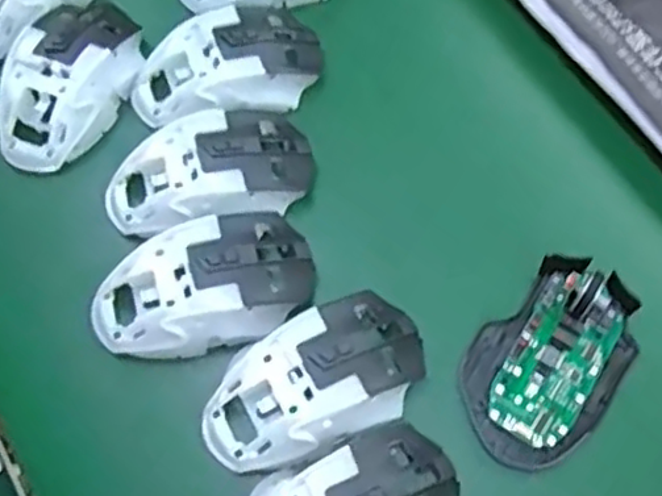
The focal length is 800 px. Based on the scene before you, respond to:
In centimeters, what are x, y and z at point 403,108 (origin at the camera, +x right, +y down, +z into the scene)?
(4.6, -8.8, 49.3)

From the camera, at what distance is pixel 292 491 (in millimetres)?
375

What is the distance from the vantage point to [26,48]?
0.474 m

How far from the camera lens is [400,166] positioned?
18.77 inches

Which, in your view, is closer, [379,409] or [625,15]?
[379,409]

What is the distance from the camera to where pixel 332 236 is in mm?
458

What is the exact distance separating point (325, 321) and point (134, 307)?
0.104 meters

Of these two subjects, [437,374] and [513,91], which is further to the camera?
[513,91]

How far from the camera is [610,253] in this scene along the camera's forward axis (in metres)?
0.444

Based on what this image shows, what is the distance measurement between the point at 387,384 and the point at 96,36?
276 mm

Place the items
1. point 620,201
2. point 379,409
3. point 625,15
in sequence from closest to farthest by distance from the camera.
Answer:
point 379,409
point 620,201
point 625,15

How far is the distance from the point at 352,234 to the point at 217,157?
0.286ft

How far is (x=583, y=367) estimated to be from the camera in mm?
418

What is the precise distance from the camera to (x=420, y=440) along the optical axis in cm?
39.6

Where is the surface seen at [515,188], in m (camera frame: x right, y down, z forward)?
(0.109, -0.035, 0.462)

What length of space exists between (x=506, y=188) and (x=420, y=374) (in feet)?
0.408

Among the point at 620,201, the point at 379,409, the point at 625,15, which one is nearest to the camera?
the point at 379,409

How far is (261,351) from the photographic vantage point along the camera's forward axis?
403 mm

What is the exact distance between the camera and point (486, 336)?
433mm

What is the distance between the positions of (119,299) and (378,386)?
0.147 meters

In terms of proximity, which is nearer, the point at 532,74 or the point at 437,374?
the point at 437,374

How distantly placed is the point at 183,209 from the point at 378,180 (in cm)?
11.4

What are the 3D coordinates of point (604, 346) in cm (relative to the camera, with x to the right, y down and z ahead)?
(14.8, 5.3, 42.3)
